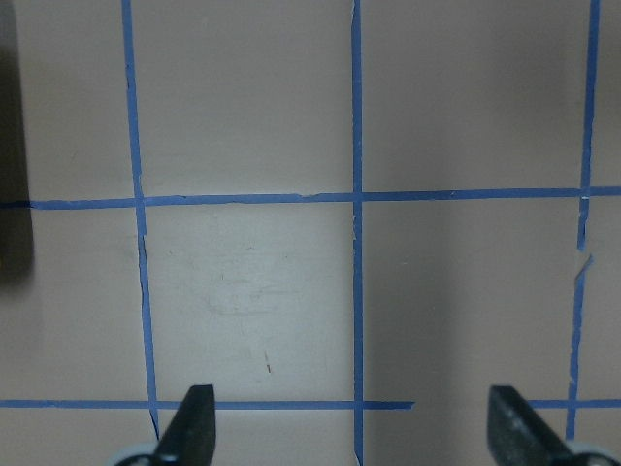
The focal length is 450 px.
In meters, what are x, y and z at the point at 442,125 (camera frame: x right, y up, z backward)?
(0.137, 0.115, -0.474)

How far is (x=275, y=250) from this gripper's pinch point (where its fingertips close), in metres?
0.345

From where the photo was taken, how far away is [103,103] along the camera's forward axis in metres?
0.486

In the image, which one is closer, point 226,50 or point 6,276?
point 226,50

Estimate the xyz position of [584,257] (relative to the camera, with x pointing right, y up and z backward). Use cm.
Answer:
(29.4, -2.5, -48.6)

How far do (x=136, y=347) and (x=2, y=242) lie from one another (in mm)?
192

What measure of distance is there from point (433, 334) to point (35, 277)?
1.496 feet

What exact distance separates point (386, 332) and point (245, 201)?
214 mm

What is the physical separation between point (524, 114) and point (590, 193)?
0.111m

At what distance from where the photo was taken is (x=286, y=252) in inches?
19.62

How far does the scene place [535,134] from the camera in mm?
472

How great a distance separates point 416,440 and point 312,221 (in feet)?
0.919

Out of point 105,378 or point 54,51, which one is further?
point 105,378

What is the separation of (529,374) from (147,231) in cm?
45.7

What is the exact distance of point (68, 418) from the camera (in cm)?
53.4

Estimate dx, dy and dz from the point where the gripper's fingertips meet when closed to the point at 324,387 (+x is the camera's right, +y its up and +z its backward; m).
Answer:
(0.001, -0.118, -0.356)

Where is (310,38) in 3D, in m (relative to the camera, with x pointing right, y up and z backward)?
(-0.002, 0.205, -0.469)

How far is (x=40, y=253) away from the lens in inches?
20.07

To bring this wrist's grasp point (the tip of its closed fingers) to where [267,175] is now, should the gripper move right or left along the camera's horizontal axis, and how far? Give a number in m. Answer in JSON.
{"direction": "left", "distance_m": 0.062}

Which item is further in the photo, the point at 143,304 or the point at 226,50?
the point at 143,304

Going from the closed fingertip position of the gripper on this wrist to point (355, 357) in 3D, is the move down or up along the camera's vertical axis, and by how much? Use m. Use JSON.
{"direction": "down", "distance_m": 0.082}

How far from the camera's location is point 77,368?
0.525m

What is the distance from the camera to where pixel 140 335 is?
517mm

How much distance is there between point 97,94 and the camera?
0.485m

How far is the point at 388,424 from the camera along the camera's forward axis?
519mm
